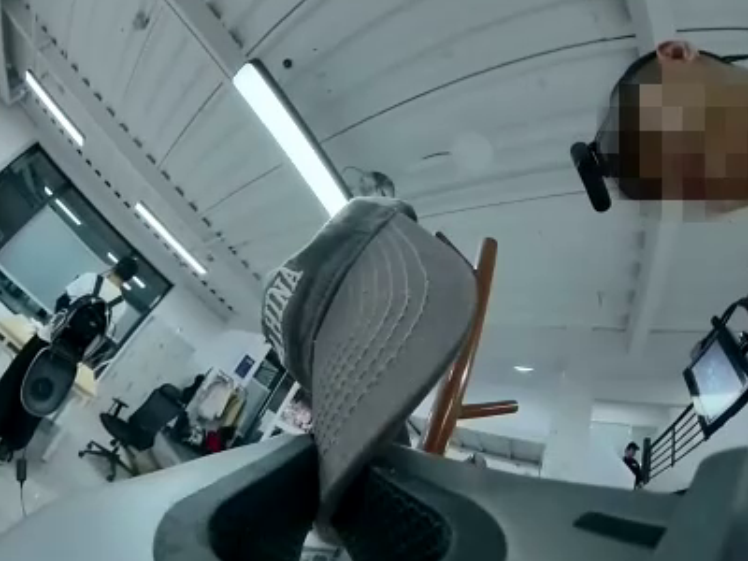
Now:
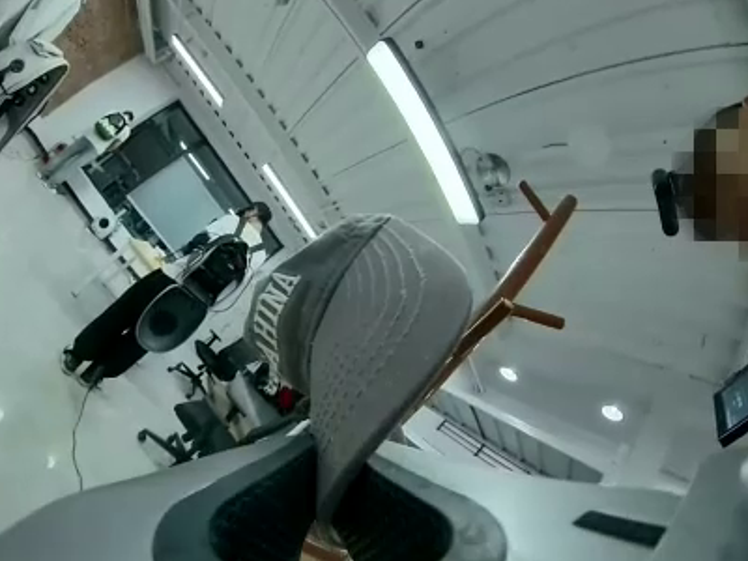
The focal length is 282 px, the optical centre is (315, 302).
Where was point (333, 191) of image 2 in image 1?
[215, 222]
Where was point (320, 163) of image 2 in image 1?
[196, 195]
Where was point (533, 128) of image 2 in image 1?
[411, 138]
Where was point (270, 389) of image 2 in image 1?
[195, 439]
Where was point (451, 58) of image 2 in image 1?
[322, 76]
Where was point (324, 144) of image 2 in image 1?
[197, 175]
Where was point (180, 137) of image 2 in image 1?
[44, 182]
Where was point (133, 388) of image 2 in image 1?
[46, 491]
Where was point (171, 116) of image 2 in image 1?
[32, 161]
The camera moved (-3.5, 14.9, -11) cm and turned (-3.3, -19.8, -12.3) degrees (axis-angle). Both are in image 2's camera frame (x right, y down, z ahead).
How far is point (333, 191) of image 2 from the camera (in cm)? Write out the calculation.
In image 1: (215, 222)
Lens distortion: small
Corrected for the turn = (215, 222) rotated by (3.3, 19.8, 12.3) degrees = (335, 200)
Parallax in y = 200 - 191 = 9 px, too small to triangulate
Depth by eye ≈ 342.0 cm
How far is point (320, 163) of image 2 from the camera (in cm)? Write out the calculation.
In image 1: (196, 195)
Lens distortion: too large to triangulate
Depth by eye ≈ 317.8 cm
